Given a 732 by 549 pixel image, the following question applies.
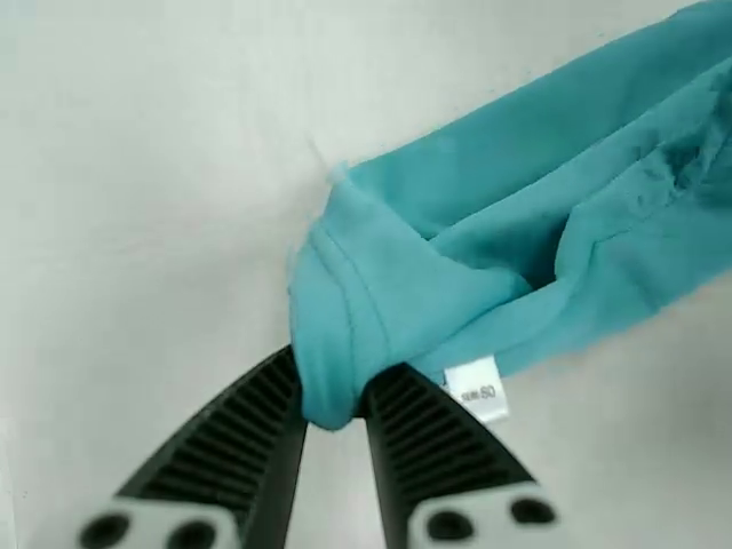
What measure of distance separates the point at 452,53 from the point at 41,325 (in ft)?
0.824

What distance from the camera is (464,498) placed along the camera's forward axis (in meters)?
0.076

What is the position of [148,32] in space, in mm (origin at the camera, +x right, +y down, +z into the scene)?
(-117, -130, 279)

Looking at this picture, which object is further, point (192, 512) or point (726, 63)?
point (726, 63)

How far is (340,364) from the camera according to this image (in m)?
0.122

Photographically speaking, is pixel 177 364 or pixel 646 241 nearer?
pixel 646 241

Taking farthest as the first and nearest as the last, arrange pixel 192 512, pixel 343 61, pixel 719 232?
1. pixel 343 61
2. pixel 719 232
3. pixel 192 512

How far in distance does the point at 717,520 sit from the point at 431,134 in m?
0.189

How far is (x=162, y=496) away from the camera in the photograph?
0.262 ft

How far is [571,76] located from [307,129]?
12.0 centimetres

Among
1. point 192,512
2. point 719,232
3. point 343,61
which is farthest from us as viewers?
point 343,61

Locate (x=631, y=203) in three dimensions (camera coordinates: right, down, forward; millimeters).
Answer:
(99, -26, 193)

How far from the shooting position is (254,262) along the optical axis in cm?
25.1

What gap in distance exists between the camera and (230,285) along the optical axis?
25.3 centimetres

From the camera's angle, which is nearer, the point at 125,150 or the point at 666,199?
the point at 666,199

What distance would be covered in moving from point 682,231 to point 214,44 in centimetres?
23.4

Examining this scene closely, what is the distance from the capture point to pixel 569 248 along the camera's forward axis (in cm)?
19.2

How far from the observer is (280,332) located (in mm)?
245

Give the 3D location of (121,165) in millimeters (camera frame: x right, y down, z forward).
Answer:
(-129, -58, 274)

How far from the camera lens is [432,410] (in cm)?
10.5

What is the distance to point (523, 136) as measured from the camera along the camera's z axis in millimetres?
210

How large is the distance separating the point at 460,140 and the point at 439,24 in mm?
67

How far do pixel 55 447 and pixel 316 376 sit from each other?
0.722 feet
